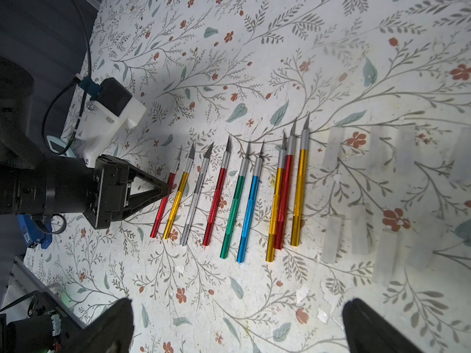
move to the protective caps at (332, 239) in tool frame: right: 8.2 cm; down: 4.0 cm; forward: 9.6 cm
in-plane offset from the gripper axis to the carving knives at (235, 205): left: 1.0 cm; down: 4.3 cm
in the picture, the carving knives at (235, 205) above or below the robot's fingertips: above
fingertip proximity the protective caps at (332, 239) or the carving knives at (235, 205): the protective caps
